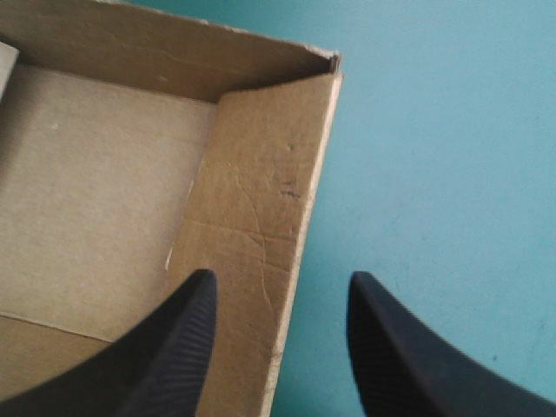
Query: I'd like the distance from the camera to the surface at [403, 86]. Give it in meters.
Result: 0.318 meters
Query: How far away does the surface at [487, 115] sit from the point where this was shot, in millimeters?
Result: 310 millimeters
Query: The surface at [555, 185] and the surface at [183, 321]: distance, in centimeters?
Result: 29.8 centimeters
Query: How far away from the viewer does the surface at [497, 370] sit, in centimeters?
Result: 27.9 centimeters
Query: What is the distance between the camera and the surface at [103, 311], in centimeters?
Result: 27.9 centimeters
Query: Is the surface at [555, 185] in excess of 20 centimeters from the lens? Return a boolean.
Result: true
